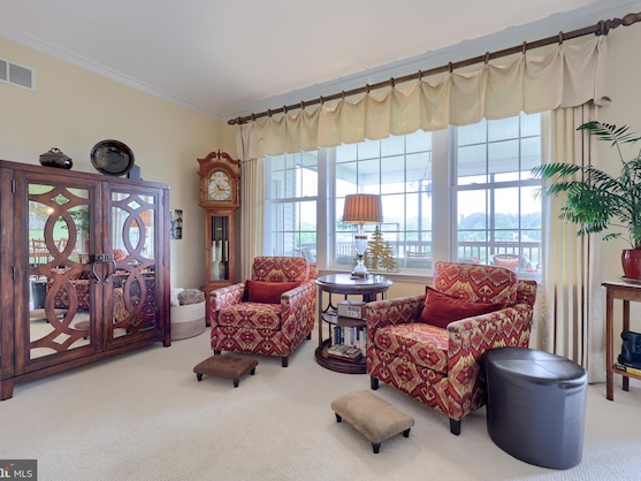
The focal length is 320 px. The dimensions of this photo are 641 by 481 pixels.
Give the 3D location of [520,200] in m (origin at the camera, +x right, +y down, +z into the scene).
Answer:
(1.79, -0.35, 2.82)

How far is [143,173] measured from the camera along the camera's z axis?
368cm

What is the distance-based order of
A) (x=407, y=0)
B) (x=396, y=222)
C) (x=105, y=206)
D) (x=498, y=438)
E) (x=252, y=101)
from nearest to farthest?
(x=498, y=438) < (x=407, y=0) < (x=105, y=206) < (x=396, y=222) < (x=252, y=101)

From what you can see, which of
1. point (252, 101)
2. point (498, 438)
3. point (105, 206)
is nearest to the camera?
point (498, 438)

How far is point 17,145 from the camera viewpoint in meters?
2.75

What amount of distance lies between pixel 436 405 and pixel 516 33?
3.01 m

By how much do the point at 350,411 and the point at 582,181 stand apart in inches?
93.8

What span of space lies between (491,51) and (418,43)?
0.65 metres

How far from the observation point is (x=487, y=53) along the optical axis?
2.74 meters

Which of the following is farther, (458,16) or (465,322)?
(458,16)

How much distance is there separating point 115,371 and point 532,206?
3841 millimetres

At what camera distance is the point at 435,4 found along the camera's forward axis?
237 centimetres

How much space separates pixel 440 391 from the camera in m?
1.85

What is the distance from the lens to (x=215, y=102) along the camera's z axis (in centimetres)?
419

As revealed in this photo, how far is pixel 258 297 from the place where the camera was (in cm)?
322

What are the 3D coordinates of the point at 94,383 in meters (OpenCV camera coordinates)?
(-1.73, 1.10, 2.49)

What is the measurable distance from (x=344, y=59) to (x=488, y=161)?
170cm

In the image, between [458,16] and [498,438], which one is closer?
[498,438]

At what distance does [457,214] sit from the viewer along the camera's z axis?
10.2ft

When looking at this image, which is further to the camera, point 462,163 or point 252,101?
point 252,101

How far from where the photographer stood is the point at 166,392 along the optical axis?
2.34m

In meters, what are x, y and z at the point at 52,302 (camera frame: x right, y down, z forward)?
(-2.08, 0.48, 2.52)

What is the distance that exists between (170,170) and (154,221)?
1.05 meters
